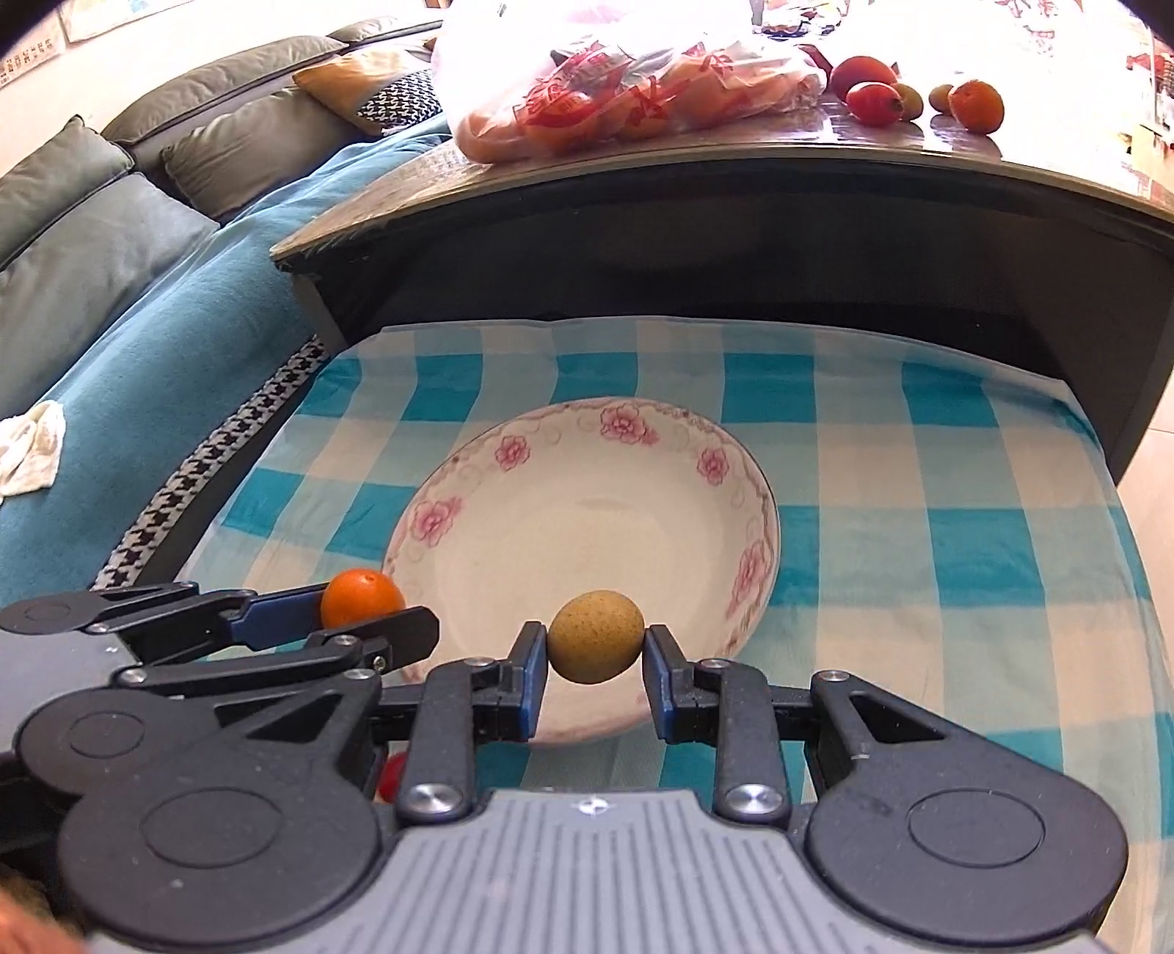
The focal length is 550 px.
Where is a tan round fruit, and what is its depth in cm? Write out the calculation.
Location: (596, 634)
Edges: (595, 591), (595, 683)
Size in pixels = 683 - 591 = 92 px
Real size ≈ 2.4 cm
Depth = focal length * real size / size in pixels = 550 * 2.4 / 92 = 14.3 cm
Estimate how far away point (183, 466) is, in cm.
31.2
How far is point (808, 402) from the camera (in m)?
0.291
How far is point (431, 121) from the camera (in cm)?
76.9
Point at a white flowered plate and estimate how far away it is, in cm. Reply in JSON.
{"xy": [637, 498], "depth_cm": 27.1}
